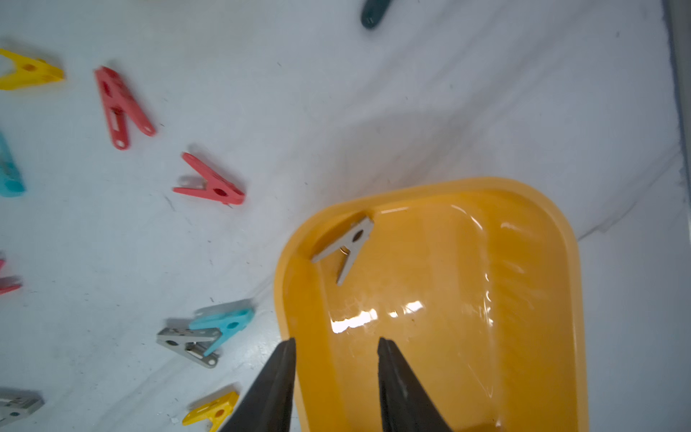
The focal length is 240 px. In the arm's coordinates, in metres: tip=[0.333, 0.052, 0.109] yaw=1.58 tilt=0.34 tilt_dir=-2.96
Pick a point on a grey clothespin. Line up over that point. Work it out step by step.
Grey clothespin: pixel (351, 242)
Going straight down, the gripper lands at: (346, 269)
Gap right in the picture ~ 0.003 m
Gap up in the picture ~ 0.022 m
Picture right, in the arm's axes = (cos(yaw), sin(yaw)) = (cos(1.58), sin(1.58)) = (-0.009, 1.000)
Picture up, in the arm's axes = (-sin(yaw), cos(yaw)) = (-1.000, -0.009)
Move = gap right * picture right + gap up * picture up = 0.003 * (-0.009, 1.000) + 0.022 * (-1.000, -0.009) = (-0.022, 0.003) m
Target = tip + move = (0.333, 0.052) + (-0.022, 0.003) = (0.311, 0.055) m
Length of the move = sqrt((-0.022)**2 + 0.003**2) = 0.022 m
Lined up already (within 0.02 m)? 0.022 >= 0.02, so no
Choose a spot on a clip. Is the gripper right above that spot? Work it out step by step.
Clip: pixel (217, 410)
Going straight down, the gripper lands at: (346, 269)
Gap right in the picture ~ -0.113 m
Gap up in the picture ~ -0.125 m
Picture right, in the arm's axes = (cos(yaw), sin(yaw)) = (cos(1.58), sin(1.58)) = (-0.009, 1.000)
Picture up, in the arm's axes = (-sin(yaw), cos(yaw)) = (-1.000, -0.009)
Move = gap right * picture right + gap up * picture up = -0.113 * (-0.009, 1.000) + (-0.125) * (-1.000, -0.009) = (0.126, -0.112) m
Target = tip + move = (0.333, 0.052) + (0.126, -0.112) = (0.459, -0.060) m
Length of the move = sqrt(0.126**2 + (-0.112)**2) = 0.169 m
Lined up (within 0.02 m)? 0.169 >= 0.02, so no
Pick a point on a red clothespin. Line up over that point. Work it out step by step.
Red clothespin: pixel (118, 101)
Going straight down, the gripper lands at: (346, 269)
Gap right in the picture ~ -0.173 m
Gap up in the picture ~ 0.118 m
Picture right, in the arm's axes = (cos(yaw), sin(yaw)) = (cos(1.58), sin(1.58)) = (-0.009, 1.000)
Picture up, in the arm's axes = (-sin(yaw), cos(yaw)) = (-1.000, -0.009)
Move = gap right * picture right + gap up * picture up = -0.173 * (-0.009, 1.000) + 0.118 * (-1.000, -0.009) = (-0.116, -0.174) m
Target = tip + move = (0.333, 0.052) + (-0.116, -0.174) = (0.217, -0.122) m
Length of the move = sqrt((-0.116)**2 + (-0.174)**2) = 0.209 m
Lined up already (within 0.02 m)? 0.209 >= 0.02, so no
